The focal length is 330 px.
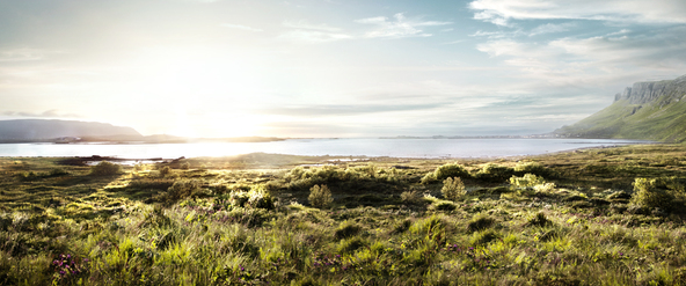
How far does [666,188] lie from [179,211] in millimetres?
21895

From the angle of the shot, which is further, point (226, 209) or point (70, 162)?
point (70, 162)

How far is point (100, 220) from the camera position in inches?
440

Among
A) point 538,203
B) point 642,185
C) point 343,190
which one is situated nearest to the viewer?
point 642,185

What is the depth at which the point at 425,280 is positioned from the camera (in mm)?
4768

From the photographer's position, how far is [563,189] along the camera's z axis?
56.1ft

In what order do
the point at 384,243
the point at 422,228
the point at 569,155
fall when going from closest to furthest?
the point at 384,243 → the point at 422,228 → the point at 569,155

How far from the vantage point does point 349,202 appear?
59.7ft

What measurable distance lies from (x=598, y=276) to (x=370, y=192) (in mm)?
17523

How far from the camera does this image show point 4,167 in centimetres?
4774

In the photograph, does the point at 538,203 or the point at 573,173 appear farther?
the point at 573,173

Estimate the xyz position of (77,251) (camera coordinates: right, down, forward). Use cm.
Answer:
(-467, 192, 638)

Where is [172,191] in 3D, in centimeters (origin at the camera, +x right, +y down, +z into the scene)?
(-1123, 322, 2320)

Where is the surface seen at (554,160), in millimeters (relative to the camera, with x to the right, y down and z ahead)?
(37970, 3147, 54949)

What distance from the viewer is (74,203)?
2076 cm

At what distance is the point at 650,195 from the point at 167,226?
1570 cm

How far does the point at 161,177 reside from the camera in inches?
1497

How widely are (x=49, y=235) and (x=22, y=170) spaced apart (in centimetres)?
4715

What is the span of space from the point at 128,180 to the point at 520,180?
3739 centimetres

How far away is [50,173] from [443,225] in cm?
4938

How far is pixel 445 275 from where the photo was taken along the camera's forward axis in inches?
198

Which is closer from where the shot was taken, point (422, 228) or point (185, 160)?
point (422, 228)

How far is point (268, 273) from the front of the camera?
5.08 m
